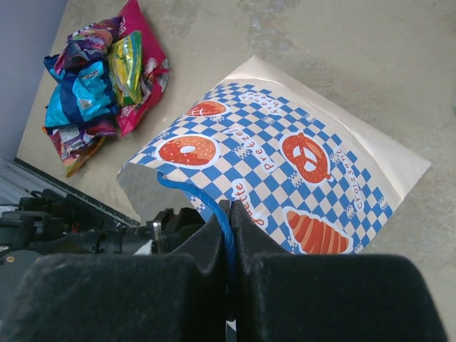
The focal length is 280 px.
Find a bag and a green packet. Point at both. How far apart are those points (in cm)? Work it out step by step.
Bag: pixel (154, 60), depth ≈ 55.3 cm
Green packet: pixel (125, 56), depth ≈ 52.6 cm
Offset across the image ≈ 4.7 cm
Depth offset = 55.3 − 52.6 = 2.7 cm
Total distance = √(offset across the image² + depth offset²) = √(4.7² + 2.7²) = 5.4 cm
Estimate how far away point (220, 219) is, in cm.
11.2
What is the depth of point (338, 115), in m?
0.295
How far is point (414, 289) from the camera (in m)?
0.031
